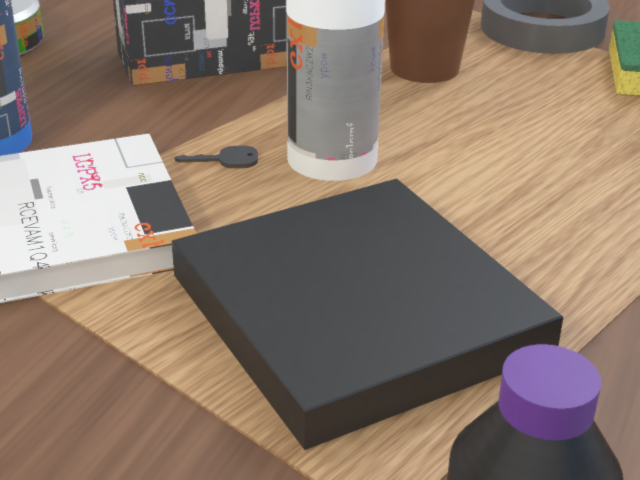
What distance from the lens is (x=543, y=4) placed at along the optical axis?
92.4 centimetres

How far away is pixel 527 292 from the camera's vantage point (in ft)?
1.76

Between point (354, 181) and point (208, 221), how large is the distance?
0.336ft

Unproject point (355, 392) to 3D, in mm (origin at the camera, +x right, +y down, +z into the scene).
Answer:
(16, 69, 474)

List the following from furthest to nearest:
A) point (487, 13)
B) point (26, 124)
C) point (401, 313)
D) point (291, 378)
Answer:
point (487, 13) > point (26, 124) > point (401, 313) > point (291, 378)

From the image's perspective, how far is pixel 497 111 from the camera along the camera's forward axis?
0.77 meters

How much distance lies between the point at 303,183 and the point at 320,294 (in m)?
0.16

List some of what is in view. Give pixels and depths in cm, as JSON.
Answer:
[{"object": "box", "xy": [358, 307], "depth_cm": 52.6}]

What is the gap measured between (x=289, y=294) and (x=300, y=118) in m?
0.17

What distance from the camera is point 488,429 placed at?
33.7 centimetres

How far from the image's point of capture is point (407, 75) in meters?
0.81

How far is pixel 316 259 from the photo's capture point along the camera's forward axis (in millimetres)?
560

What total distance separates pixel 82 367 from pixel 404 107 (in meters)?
0.34

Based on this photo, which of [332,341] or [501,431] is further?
[332,341]

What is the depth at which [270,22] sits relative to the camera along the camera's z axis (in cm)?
80.6

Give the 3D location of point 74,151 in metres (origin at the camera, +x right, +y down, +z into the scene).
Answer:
(-0.156, -0.056, 0.670)

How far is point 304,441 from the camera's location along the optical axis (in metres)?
0.47

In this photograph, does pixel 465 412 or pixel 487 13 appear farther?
pixel 487 13
